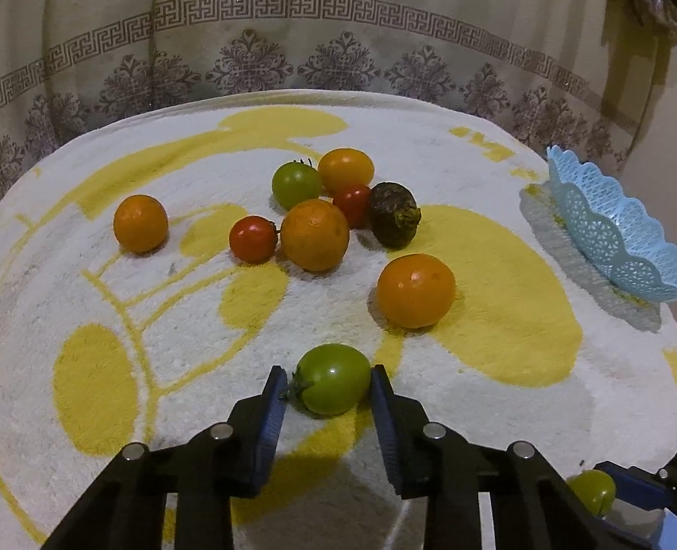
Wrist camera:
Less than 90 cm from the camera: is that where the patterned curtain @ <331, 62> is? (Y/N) Y
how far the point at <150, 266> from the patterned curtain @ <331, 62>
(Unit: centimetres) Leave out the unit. 44.4
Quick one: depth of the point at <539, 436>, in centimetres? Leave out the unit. 11.2
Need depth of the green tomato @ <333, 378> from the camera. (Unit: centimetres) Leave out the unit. 10.6
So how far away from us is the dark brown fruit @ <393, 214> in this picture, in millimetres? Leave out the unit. 172
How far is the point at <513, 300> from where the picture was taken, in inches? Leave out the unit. 6.7
